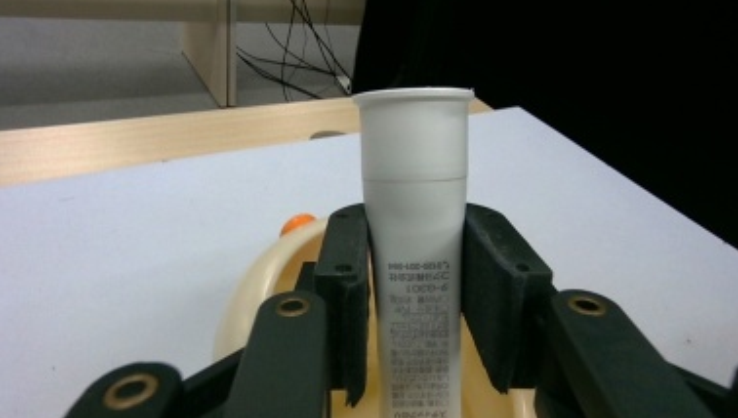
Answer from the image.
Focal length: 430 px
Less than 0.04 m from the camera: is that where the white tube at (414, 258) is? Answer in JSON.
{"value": false}
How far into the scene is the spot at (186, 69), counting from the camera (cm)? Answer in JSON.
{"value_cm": 194.2}
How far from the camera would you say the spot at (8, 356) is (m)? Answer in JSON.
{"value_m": 0.184}
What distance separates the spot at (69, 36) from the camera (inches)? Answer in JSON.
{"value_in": 77.2}
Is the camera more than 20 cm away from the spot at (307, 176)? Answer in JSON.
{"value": true}
